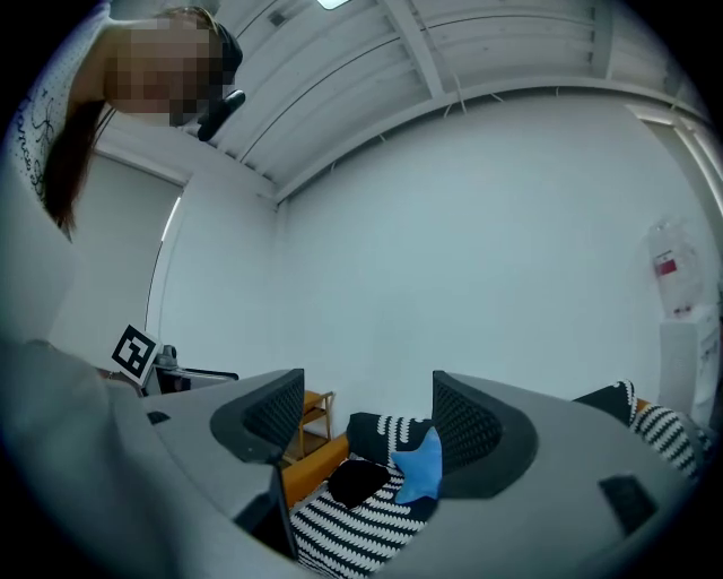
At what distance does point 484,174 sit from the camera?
777 millimetres

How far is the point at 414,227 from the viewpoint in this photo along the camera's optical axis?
968mm

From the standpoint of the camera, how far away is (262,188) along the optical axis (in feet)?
5.12

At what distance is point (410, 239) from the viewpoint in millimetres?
968

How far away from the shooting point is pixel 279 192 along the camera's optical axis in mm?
1633

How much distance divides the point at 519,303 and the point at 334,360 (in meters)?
1.09

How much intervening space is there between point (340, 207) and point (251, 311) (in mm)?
1170

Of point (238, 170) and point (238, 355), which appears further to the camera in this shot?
point (238, 170)

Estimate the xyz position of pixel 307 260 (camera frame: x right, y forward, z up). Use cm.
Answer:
(-47.0, 141.2, 25.3)

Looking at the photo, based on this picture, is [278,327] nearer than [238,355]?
No

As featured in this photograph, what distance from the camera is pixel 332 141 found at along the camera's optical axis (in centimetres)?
130.5

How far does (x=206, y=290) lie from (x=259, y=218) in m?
0.90

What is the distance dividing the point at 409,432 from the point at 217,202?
86.36 inches

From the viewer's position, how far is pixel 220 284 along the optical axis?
1141 millimetres

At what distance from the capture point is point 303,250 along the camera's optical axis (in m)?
1.47

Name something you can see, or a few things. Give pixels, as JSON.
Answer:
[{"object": "black pillow", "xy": [356, 481]}]

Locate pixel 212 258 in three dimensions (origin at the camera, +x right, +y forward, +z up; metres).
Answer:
(-1.211, 1.110, 0.257)

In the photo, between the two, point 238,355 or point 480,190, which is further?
point 238,355
